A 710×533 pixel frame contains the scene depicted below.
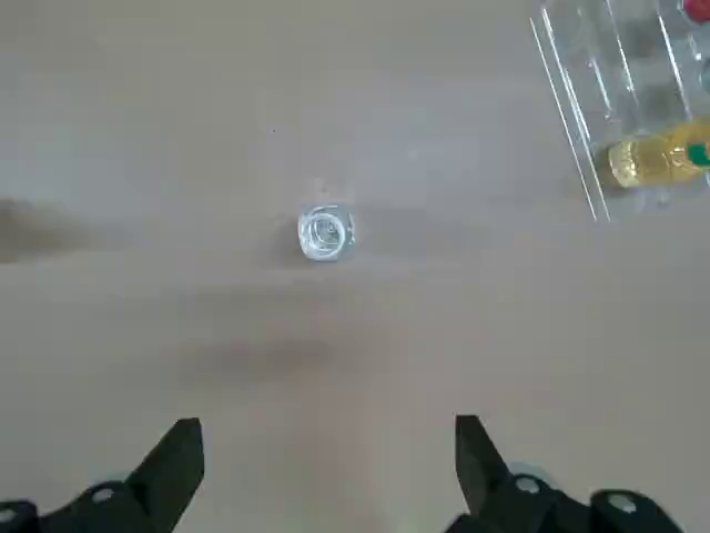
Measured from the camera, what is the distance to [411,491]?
64.6cm

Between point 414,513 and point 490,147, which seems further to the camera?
point 414,513

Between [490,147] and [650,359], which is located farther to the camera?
[650,359]

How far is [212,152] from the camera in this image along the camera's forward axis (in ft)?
1.91

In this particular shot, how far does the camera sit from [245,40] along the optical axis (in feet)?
1.85

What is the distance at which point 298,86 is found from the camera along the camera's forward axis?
1.871 ft

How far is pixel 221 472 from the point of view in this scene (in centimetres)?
64.1

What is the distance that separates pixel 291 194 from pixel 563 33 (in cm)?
41.8

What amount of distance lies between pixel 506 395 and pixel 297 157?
17.81 inches

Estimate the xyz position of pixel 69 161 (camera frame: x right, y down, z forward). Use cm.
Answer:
(-39.3, -14.6, 58.3)

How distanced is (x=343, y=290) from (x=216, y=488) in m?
0.36

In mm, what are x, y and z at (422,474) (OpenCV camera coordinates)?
(99, 310, 642)

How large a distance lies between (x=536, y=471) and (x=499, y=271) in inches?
11.42

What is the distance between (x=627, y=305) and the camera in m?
0.61

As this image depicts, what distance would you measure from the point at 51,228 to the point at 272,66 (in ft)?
1.25

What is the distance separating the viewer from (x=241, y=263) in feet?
1.97

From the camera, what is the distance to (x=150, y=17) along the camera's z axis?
0.56m

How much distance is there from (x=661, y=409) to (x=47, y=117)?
0.96 m

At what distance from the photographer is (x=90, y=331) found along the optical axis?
61.3 centimetres

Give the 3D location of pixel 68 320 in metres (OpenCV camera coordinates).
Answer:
(-0.413, 0.075, 0.611)

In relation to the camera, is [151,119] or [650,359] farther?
[650,359]
